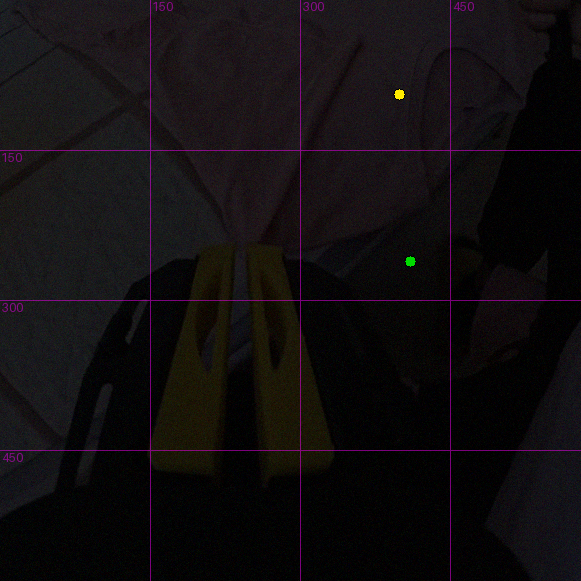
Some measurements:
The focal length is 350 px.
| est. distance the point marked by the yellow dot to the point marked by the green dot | 29.0 inches. |
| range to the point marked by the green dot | 38.5 inches. |
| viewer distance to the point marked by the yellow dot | 11.3 inches. |
